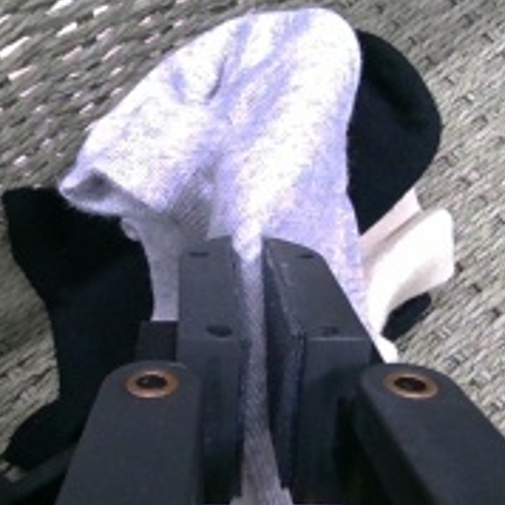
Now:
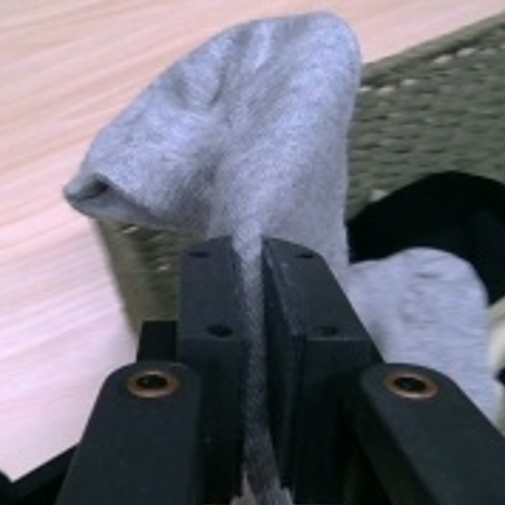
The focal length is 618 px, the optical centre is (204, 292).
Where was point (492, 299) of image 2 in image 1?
[371, 217]
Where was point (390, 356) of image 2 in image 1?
hidden
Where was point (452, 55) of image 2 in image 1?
out of view
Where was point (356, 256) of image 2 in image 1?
hidden
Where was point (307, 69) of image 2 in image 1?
moved
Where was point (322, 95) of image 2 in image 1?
moved
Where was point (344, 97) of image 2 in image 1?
moved
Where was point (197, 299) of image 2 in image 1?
on the gripper
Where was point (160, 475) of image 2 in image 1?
on the gripper
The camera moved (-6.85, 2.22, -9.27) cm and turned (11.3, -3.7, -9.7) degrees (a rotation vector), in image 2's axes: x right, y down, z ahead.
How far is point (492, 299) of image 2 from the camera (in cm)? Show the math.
Same point in image 1: (371, 217)
Lens distortion: small
With the camera's turn undone = (371, 217) rotated by (-11.3, 3.7, 9.7) degrees = (415, 372)
Disparity in x = 415 - 492 = -77 px
Pixels from centre = 415 - 204 = 211 px
Depth = (focal length * move right - pixels from centre * move ahead) / disparity = (618 * (-6.85) - 211 * (-9.27)) / (-77) = (-4233.3 - (-1955.97)) / (-77) = -2277.33 / (-77) = 29.6 cm
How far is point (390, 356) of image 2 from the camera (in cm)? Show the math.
Same point in image 1: hidden, so can't triangulate
Estimated depth: about 26.4 cm
